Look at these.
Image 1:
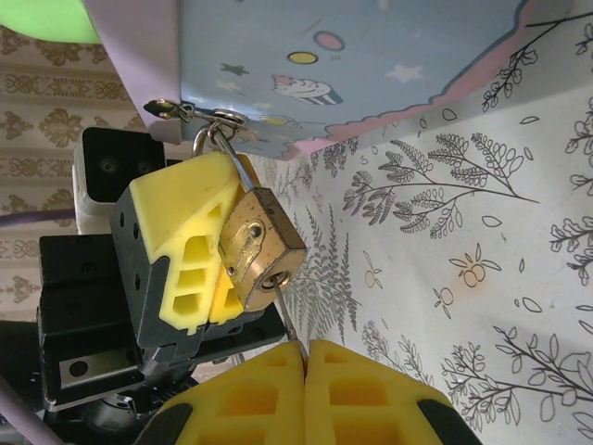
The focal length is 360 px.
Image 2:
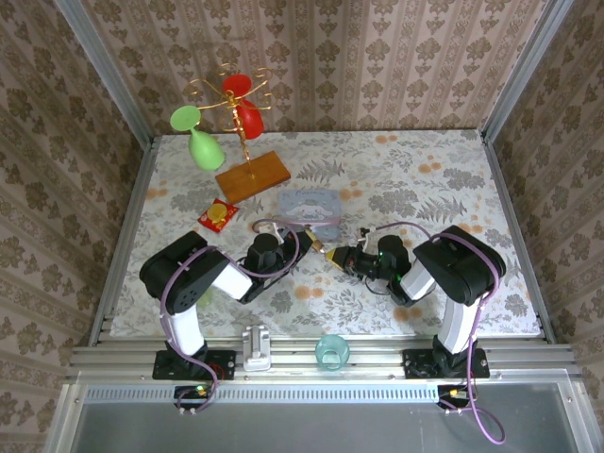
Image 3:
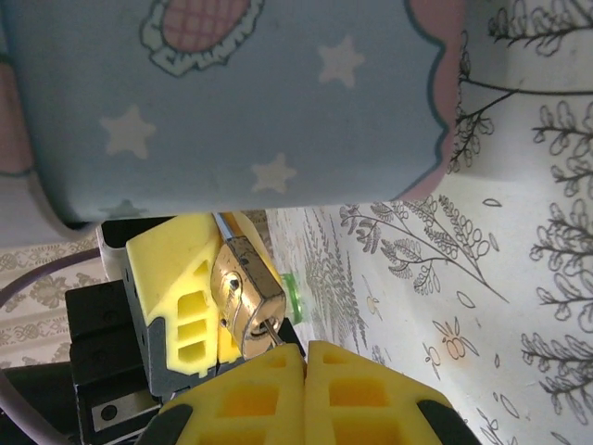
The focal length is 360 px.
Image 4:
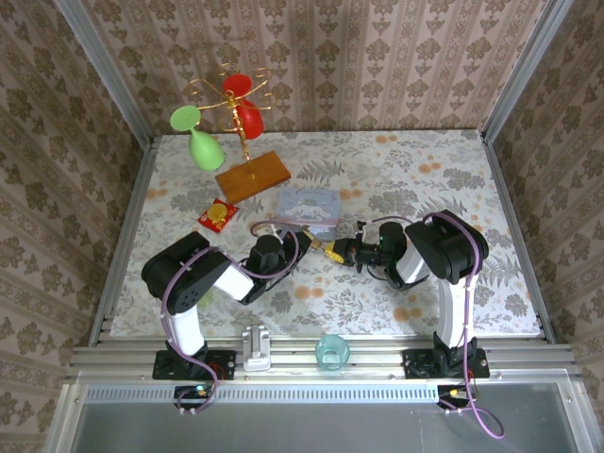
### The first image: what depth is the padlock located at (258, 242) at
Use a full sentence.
From the lens, the padlock located at (258, 242) is about 106 millimetres away.

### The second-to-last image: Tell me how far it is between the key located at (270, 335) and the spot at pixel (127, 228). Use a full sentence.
The Euclidean distance from the key located at (270, 335) to the spot at pixel (127, 228) measures 124 millimetres.

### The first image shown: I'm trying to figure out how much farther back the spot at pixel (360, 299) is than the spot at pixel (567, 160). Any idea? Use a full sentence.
The difference in camera distance, the spot at pixel (360, 299) minus the spot at pixel (567, 160), is 97 millimetres.

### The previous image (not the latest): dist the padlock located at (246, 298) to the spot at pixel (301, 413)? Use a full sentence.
Taking depth into account, the padlock located at (246, 298) and the spot at pixel (301, 413) are 48 millimetres apart.

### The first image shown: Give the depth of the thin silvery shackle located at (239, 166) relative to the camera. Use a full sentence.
The range from the camera to the thin silvery shackle located at (239, 166) is 120 millimetres.

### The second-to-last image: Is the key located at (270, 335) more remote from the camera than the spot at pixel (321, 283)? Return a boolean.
False

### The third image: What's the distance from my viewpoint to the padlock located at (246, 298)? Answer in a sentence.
The distance between the camera and the padlock located at (246, 298) comes out to 105 millimetres.

